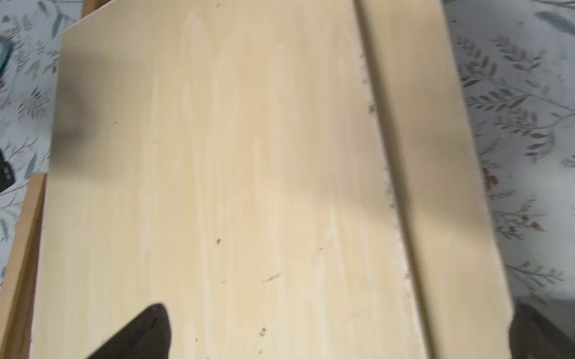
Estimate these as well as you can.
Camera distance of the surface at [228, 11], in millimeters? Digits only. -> 263
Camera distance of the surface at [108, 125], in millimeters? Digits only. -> 313
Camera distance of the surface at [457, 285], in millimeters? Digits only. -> 164
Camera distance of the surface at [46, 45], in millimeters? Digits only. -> 480
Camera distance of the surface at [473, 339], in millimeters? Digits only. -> 158
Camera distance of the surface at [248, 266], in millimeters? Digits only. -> 227
